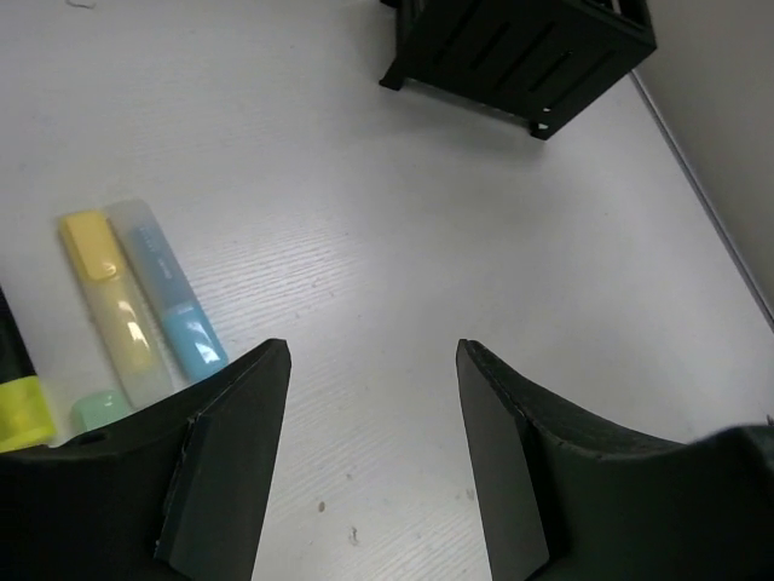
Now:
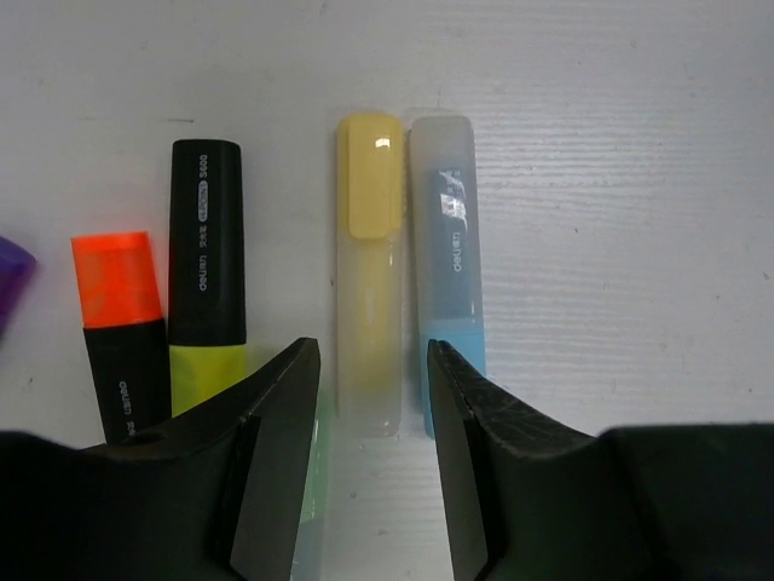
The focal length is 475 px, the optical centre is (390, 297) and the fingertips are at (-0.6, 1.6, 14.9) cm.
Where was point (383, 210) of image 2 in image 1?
[109, 258]
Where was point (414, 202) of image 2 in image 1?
[127, 252]
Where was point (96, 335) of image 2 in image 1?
out of view
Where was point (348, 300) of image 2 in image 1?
[105, 319]
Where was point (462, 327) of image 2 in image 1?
[186, 305]
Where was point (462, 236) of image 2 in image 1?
[164, 259]
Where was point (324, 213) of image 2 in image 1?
[68, 278]
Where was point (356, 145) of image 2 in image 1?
[75, 229]
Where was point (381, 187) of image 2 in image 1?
[101, 246]
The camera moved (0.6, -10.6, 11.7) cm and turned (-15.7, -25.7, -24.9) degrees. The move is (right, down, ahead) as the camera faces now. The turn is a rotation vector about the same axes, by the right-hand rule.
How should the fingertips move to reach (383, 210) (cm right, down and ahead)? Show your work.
In image 1: (109, 258)
Lens distortion: small
Corrected for the turn = (109, 258) rotated by (15.7, 25.7, 24.9) degrees = (399, 69)
Shift in y = 69 - 210 = -141 px
Pixels from centre = 69 - 297 = -228 px
Depth = (focal length * move down - pixels from centre * move ahead) / shift = (475 * (-10.6) - (-228) * 11.7) / (-141) = (-5035 - (-2667.6)) / (-141) = -2367.4 / (-141) = 16.8 cm
Right of the camera = (x - centre x) * depth / focal length = (383 - 390) * 16.8 / 475 = -0.2 cm
Down from the camera = (y - centre y) * depth / focal length = (210 - 297) * 16.8 / 475 = -3.1 cm
From the fingertips = (right, down, depth) - fingertips = (-0.2, -3.1, 16.8) - (-0.6, 1.6, 14.9) = (0.4, -4.7, 1.9) cm
Would closing now pinch that exact spot? no
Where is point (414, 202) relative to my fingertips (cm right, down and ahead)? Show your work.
In image 1: (127, 252)
Lens distortion: small
Corrected for the turn = (127, 252) rotated by (15.7, 25.7, 24.9) degrees = (415, 68)
Shift in y = 68 - 202 = -134 px
Pixels from centre = 68 - 297 = -229 px
Depth = (focal length * move down - pixels from centre * move ahead) / shift = (475 * (-10.6) - (-229) * 11.7) / (-134) = (-5035 - (-2679.3)) / (-134) = -2355.7 / (-134) = 17.6 cm
Right of the camera = (x - centre x) * depth / focal length = (414 - 390) * 17.6 / 475 = 0.9 cm
Down from the camera = (y - centre y) * depth / focal length = (202 - 297) * 17.6 / 475 = -3.5 cm
From the fingertips = (right, down, depth) - fingertips = (0.9, -3.5, 17.6) - (-0.6, 1.6, 14.9) = (1.5, -5.1, 2.7) cm
Would closing now pinch that exact spot? no
